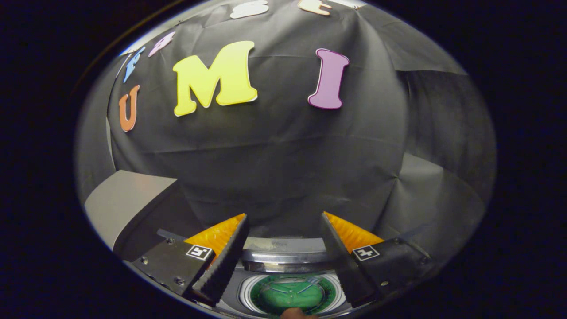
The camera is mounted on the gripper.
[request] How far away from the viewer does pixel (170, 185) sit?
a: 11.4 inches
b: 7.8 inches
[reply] b
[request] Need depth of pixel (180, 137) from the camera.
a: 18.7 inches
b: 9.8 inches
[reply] a
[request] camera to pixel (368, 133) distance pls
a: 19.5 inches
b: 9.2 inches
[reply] a
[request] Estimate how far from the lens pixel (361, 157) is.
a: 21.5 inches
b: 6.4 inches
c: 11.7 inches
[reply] a
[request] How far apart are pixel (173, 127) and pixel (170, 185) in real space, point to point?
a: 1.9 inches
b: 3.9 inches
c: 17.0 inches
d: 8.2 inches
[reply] c
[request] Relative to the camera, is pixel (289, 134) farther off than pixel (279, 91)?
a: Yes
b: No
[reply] a
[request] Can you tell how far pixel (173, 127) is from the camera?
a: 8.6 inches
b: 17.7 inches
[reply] b
